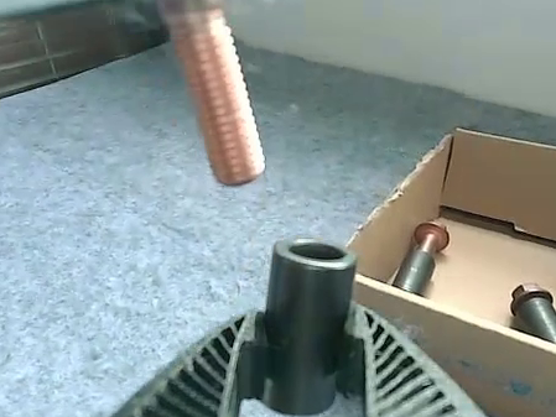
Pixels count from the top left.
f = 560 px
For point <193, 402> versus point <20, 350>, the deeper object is point <20, 350>.
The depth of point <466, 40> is 19 inches.
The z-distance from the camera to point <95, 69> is 27 inches.
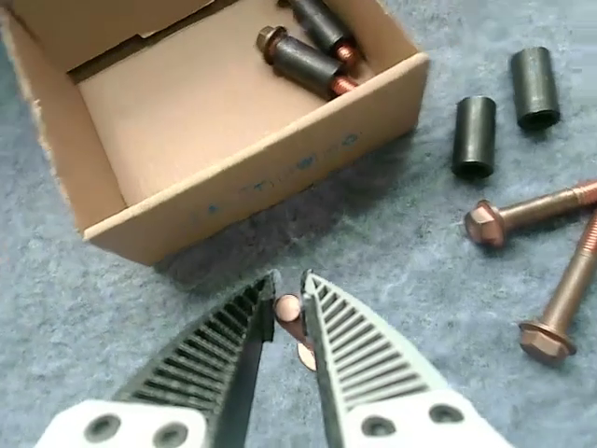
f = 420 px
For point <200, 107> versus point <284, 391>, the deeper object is point <200, 107>.
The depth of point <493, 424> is 7 inches.
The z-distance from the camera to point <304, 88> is 9 inches.
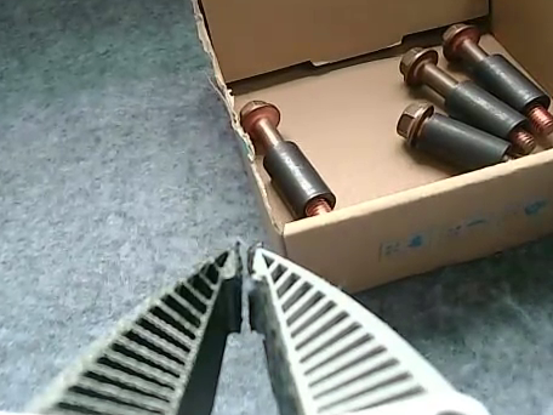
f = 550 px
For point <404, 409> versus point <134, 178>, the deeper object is point <134, 178>.
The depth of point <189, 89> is 12 inches.
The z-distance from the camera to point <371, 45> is 11 inches.
